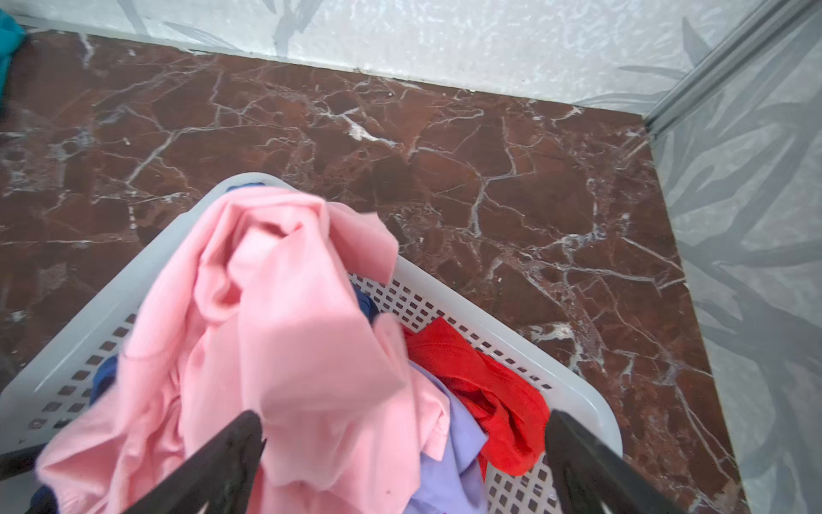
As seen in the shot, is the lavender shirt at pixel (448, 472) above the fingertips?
No

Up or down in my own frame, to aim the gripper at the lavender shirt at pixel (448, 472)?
Down

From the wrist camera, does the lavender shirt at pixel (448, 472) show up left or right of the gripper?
Right

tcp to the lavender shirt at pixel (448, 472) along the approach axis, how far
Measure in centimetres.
4.1 centimetres

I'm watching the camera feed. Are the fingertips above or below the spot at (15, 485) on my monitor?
Above

